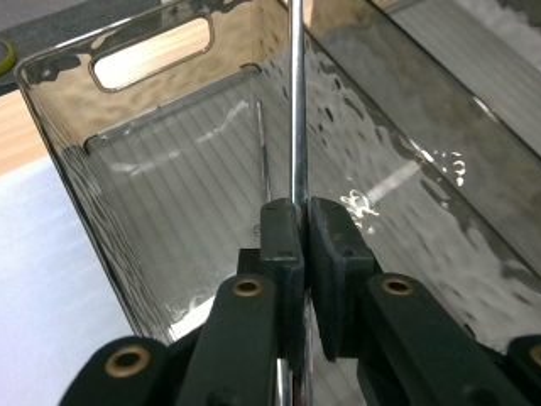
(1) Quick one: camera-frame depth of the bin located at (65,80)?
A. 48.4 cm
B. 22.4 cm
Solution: B
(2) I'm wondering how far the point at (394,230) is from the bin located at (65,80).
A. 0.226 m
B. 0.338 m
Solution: A
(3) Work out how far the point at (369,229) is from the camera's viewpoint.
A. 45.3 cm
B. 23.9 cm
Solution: B
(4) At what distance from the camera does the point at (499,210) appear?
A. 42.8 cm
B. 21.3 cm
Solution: B
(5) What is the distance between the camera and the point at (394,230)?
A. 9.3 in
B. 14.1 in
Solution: A
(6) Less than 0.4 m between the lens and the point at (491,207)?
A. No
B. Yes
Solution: B
